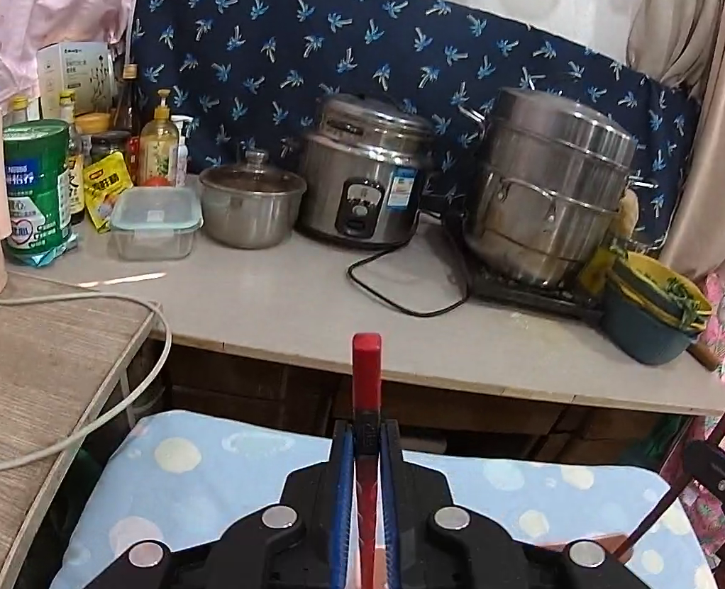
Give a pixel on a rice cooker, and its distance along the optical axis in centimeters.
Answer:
(365, 178), 72.1 centimeters

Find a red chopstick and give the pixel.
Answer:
[367,384]

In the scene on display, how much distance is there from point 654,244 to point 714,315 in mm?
246

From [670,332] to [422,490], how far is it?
0.743 m

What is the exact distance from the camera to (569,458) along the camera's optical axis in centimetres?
79.9

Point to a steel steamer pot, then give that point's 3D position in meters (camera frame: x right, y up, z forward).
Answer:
(550,193), at (0.296, 0.164, 0.634)

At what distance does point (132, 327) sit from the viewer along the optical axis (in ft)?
1.439

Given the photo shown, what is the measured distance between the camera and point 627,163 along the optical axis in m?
0.633

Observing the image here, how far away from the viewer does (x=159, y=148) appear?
0.772 m

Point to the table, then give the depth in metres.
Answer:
(195, 462), 0.381 metres

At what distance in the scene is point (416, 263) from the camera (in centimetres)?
82.0

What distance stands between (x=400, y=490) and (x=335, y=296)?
56.3 cm

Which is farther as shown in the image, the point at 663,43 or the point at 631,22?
the point at 631,22

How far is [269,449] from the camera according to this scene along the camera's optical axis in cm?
42.0

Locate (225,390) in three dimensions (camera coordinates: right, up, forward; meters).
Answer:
(-0.227, -0.158, 0.686)

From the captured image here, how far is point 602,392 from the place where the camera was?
57.3 cm

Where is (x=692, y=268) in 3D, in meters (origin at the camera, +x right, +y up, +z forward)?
(0.893, 0.083, 0.935)

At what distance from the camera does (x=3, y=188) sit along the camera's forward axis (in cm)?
34.7

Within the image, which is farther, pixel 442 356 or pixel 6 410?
pixel 442 356

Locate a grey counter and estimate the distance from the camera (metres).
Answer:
[294,299], 0.617 metres

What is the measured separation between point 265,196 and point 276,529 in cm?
66.0

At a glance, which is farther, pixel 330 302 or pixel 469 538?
pixel 330 302
